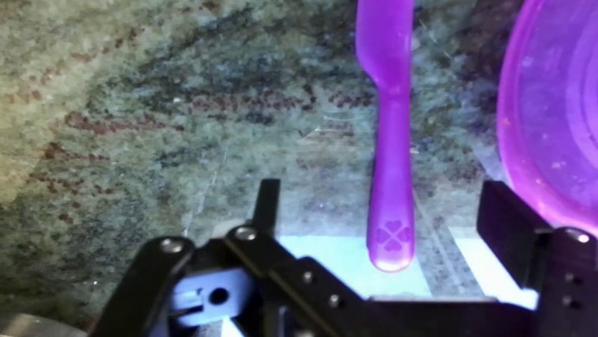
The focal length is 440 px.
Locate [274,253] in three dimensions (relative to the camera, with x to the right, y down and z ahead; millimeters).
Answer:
(-6, 21, 109)

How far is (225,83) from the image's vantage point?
0.185 m

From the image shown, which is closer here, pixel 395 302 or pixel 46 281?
pixel 395 302

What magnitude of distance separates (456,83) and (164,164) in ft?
0.440

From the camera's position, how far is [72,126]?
0.194m

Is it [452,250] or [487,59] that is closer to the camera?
[487,59]

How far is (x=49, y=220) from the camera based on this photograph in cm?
21.4

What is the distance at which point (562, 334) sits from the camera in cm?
7.5

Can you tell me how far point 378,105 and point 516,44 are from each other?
0.057 m

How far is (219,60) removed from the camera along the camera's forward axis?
18.1 centimetres

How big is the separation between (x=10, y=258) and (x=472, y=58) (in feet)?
0.789

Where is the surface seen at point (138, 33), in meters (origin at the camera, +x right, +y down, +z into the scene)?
(-0.066, -0.055, 0.177)

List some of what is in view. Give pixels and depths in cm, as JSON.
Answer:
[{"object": "purple knife", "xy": [391, 118], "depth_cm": 18.8}, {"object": "purple bowl", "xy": [514, 76], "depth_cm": 17.6}]

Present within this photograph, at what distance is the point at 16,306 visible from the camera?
236 mm

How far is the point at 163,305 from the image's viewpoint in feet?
0.302

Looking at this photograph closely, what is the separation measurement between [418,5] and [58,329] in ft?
0.768

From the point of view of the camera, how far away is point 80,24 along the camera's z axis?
0.176 meters
